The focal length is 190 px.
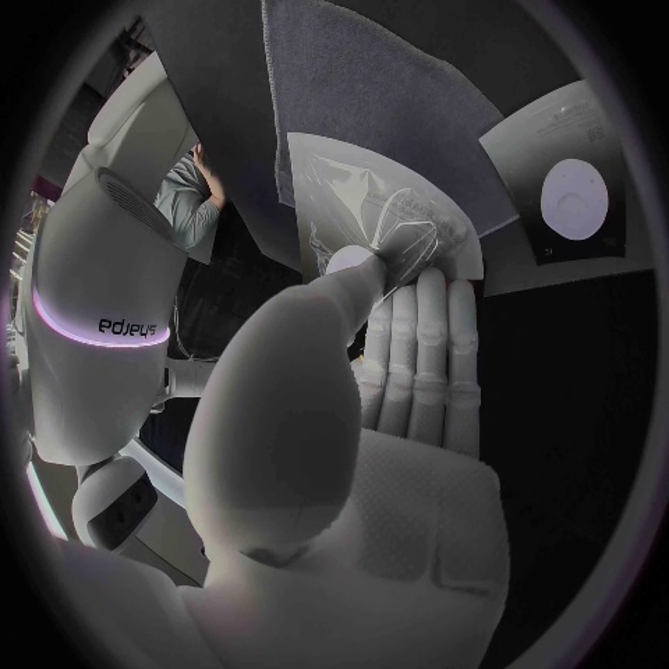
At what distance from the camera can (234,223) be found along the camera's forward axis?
1.332 m

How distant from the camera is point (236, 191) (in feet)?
1.193

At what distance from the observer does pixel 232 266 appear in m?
1.365

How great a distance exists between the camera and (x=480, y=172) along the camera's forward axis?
5.03 inches

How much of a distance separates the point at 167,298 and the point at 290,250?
421 mm

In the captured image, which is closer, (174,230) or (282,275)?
(174,230)

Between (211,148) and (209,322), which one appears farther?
(209,322)

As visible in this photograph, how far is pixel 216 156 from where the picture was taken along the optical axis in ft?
0.844

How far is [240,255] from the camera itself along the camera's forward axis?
4.528ft

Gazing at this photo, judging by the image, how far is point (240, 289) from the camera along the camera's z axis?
4.601 feet

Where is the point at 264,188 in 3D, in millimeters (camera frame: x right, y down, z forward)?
(-150, -242, 327)

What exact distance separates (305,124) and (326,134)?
0.027 m

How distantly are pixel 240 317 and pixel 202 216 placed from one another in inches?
28.44

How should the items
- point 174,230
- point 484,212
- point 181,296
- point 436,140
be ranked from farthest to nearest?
point 181,296, point 174,230, point 484,212, point 436,140

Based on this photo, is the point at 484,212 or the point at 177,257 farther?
the point at 177,257

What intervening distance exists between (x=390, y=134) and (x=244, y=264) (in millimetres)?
1522

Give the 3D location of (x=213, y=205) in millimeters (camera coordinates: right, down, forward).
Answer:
(-722, -613, 870)

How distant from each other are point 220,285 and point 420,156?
1.589 meters

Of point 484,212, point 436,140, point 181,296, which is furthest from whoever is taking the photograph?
point 181,296

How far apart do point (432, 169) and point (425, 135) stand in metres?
0.036

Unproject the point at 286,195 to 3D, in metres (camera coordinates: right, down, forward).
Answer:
(-0.098, -0.218, 0.322)

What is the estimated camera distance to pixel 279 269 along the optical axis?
1502mm

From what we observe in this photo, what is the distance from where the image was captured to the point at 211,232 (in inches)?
42.25
